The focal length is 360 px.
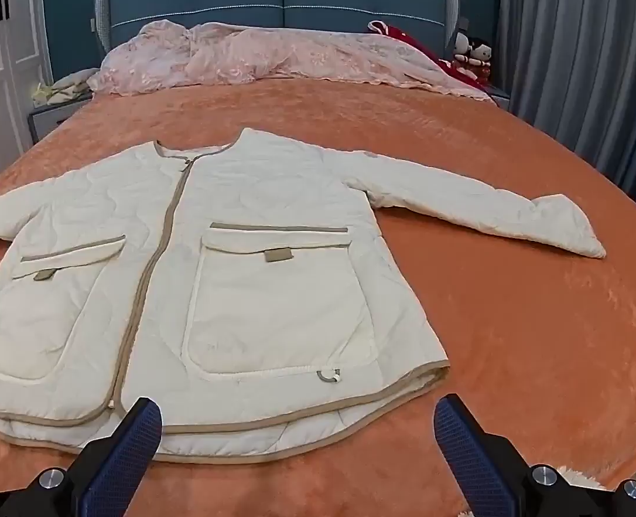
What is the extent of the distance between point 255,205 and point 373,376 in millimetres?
279

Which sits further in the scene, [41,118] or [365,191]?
[41,118]

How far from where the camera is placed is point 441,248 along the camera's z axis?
1.458 feet

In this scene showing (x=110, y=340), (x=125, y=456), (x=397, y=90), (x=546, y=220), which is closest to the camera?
(x=125, y=456)

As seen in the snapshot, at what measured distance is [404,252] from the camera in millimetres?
428

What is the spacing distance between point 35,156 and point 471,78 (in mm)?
1824

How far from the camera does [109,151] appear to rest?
2.320 feet

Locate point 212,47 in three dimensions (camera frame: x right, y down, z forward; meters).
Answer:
(-0.423, -0.900, 1.297)

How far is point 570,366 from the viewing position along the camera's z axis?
299 millimetres

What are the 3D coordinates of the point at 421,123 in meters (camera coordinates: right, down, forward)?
(0.290, -0.382, 0.940)

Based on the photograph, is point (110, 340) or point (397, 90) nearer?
point (110, 340)

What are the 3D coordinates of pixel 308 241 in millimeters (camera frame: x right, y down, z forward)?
(-10, -18, 395)

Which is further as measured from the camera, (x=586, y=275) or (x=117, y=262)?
(x=586, y=275)

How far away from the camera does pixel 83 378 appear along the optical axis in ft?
0.780

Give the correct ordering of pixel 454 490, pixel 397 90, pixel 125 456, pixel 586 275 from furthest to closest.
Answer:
pixel 397 90 → pixel 586 275 → pixel 454 490 → pixel 125 456

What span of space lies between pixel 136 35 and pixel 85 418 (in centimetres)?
190.7

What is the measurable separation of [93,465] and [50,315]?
0.305 meters

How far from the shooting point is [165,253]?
1.247ft

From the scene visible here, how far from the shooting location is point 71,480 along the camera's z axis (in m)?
0.056

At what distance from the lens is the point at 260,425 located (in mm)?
229

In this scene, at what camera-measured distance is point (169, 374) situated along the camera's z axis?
0.252m

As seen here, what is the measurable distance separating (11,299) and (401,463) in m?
0.427

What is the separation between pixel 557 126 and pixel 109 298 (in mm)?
2057
